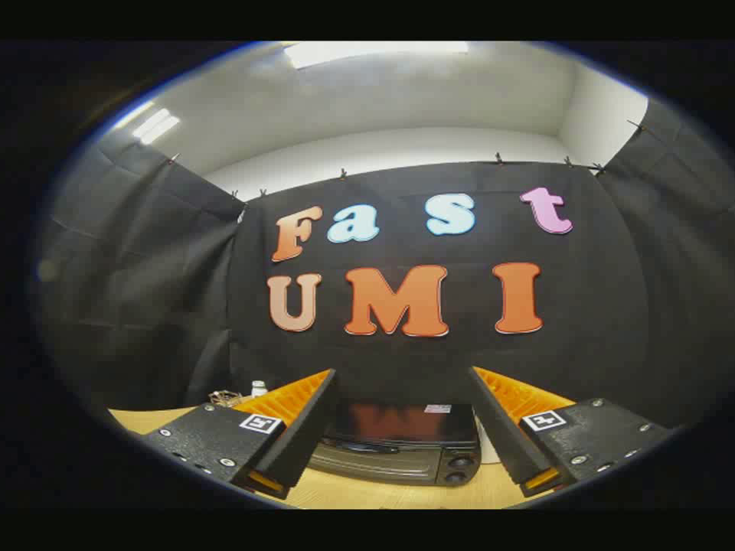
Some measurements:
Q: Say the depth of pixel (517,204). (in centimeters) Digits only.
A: 85.0
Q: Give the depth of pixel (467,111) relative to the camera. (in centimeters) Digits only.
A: 179.0
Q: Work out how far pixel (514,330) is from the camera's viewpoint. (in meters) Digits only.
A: 0.740
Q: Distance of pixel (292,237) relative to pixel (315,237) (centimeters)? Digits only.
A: 13.9
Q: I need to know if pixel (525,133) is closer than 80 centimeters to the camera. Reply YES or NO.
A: NO
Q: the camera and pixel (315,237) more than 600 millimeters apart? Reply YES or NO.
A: YES
